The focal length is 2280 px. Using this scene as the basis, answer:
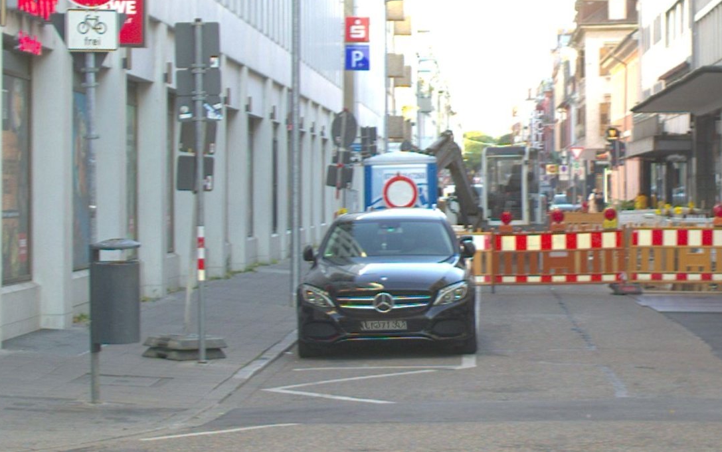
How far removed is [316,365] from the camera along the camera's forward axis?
21.8 meters

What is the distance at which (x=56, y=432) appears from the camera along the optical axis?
50.4 feet

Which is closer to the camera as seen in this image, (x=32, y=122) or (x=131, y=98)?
(x=32, y=122)

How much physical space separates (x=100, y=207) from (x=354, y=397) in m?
10.8

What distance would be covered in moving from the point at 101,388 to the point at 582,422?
4.59m

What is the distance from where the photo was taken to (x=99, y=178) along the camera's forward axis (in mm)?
28277

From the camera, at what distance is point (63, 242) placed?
24679mm

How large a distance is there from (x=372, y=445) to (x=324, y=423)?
162 centimetres

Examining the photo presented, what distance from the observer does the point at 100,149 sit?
2823 centimetres

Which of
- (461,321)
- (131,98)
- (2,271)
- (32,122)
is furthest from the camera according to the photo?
(131,98)

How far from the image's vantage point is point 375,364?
2151 centimetres

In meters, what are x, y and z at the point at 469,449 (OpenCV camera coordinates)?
(0.67, 1.38, 14.11)

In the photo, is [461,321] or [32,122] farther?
[32,122]

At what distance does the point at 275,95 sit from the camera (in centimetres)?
4642

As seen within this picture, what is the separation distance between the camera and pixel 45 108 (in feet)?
80.4

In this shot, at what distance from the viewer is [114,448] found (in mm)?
14458

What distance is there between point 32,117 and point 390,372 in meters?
5.86

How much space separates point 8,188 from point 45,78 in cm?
366

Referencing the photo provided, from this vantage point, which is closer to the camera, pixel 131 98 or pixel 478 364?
pixel 478 364

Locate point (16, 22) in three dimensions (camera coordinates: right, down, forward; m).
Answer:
(-3.20, -1.87, 21.15)

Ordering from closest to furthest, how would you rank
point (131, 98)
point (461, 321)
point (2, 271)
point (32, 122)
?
point (2, 271) < point (461, 321) < point (32, 122) < point (131, 98)

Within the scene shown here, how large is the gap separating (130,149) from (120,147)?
13 centimetres

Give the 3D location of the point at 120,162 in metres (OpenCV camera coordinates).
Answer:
(-2.99, -0.79, 28.43)
